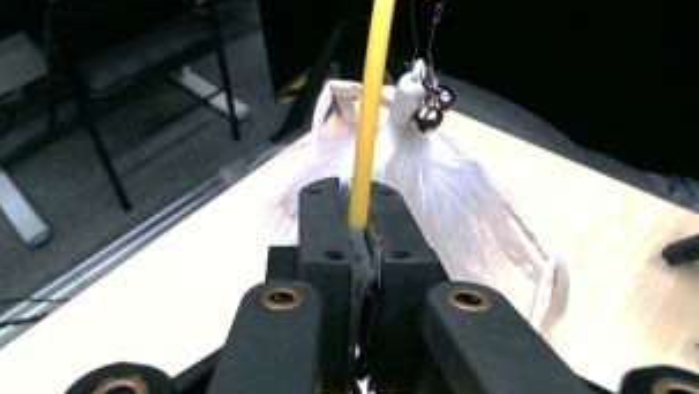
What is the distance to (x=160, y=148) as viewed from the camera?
161.9cm

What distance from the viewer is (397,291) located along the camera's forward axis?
8.3cm

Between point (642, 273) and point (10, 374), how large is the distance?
1.923ft

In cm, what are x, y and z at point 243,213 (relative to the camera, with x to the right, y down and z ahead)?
(-12.0, 1.8, 55.2)

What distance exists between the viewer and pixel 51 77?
1.221 meters

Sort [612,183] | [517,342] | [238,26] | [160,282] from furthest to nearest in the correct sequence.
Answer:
[238,26], [612,183], [160,282], [517,342]

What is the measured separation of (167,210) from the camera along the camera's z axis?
4.661 ft

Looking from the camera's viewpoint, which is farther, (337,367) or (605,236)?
(605,236)

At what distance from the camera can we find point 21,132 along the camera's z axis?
5.524 ft

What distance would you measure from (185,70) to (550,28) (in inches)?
50.17

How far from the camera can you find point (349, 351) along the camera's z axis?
0.087m

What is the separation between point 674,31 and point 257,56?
1.423 metres

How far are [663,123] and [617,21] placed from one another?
257 mm

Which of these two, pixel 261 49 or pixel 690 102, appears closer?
pixel 690 102

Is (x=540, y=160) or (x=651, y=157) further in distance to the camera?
(x=651, y=157)

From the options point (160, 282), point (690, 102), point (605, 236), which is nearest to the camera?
point (160, 282)

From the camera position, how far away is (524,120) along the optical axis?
56.14 inches

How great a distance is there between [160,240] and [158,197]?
1012 millimetres

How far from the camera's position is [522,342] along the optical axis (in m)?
0.066

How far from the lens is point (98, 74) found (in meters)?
1.158

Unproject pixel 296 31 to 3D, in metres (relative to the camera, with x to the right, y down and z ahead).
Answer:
(-0.163, -0.501, 1.500)

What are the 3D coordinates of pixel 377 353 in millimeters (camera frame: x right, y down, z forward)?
(4, 27, 86)

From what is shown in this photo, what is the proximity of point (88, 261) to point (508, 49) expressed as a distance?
126.3 centimetres
